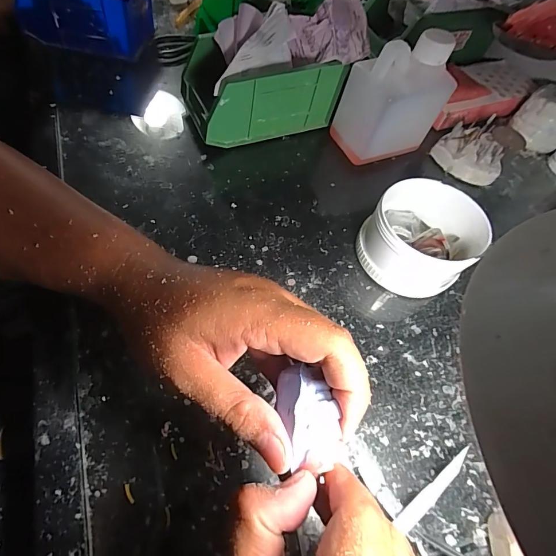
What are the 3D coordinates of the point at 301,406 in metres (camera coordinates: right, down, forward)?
(0.010, 0.065, 0.199)

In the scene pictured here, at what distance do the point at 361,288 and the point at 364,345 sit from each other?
2.19 inches

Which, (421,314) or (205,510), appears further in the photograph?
(421,314)

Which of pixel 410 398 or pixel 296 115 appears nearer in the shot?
pixel 410 398

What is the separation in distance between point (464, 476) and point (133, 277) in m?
0.27

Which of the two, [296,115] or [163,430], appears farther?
[296,115]

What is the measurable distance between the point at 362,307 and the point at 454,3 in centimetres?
41.3

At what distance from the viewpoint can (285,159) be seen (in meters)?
0.43

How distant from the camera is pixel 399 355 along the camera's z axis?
0.34 metres

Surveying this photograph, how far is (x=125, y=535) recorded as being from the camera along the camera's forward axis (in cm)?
24.2

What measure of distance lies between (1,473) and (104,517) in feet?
0.33

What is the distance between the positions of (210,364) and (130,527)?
0.457 feet

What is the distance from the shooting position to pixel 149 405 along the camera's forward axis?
0.28m

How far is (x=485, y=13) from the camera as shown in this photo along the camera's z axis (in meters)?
0.50

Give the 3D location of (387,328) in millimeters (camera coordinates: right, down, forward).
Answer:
(92, 42, 350)

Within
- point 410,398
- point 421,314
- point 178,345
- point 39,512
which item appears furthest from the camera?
point 421,314

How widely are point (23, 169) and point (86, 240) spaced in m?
0.11

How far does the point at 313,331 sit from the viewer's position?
0.616 ft

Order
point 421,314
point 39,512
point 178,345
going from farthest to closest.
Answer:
point 421,314, point 39,512, point 178,345

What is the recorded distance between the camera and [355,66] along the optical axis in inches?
15.65

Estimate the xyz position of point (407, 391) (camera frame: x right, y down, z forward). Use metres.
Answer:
(0.100, 0.090, 0.327)

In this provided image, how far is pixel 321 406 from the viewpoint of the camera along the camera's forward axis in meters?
0.20

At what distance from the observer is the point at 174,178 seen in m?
0.39
